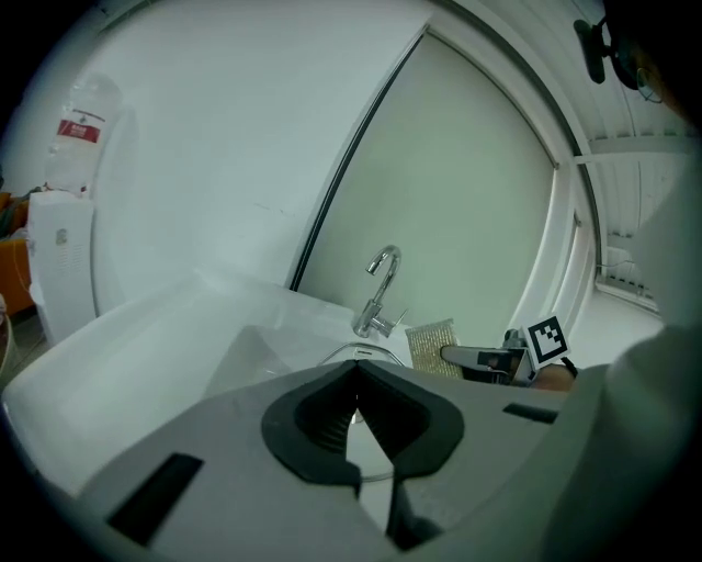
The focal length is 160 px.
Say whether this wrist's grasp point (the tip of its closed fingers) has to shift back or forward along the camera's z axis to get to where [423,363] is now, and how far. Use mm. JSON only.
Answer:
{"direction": "forward", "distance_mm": 143}

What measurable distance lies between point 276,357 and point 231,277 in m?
0.25

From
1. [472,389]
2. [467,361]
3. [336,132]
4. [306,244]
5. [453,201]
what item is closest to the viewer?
[472,389]

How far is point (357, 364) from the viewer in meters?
0.10

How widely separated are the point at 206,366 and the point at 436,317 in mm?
866

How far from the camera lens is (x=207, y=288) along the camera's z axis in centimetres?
35.4

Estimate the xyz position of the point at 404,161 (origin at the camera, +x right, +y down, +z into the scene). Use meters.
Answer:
(0.208, -0.476, 0.568)

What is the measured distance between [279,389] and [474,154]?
1.10 meters

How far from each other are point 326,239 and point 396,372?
552 mm

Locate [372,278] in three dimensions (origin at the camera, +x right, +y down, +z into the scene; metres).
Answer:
(0.079, -0.007, 0.653)

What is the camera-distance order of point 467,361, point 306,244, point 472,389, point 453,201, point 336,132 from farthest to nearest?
point 453,201 → point 306,244 → point 336,132 → point 467,361 → point 472,389

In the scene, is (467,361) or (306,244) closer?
(467,361)

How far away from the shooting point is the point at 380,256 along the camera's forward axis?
0.33m

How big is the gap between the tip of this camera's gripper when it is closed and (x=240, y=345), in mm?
293

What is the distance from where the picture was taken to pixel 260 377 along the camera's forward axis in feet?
1.04

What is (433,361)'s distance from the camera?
0.24 m

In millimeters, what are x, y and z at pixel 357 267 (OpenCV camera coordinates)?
(18, -49, 630)

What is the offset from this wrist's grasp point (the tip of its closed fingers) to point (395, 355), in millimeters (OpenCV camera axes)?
(117, 165, 340)

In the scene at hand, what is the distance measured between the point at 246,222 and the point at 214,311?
0.24 meters

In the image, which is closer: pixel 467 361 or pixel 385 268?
pixel 467 361

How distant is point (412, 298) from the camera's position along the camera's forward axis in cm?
71.3

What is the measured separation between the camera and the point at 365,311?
45.8 centimetres

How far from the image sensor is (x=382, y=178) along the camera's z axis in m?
0.57

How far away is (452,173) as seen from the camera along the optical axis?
2.017ft

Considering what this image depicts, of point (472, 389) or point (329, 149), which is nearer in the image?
point (472, 389)

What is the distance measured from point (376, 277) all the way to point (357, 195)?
320 mm

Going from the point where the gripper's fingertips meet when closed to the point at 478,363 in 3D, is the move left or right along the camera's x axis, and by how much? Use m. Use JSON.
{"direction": "right", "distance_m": 0.174}
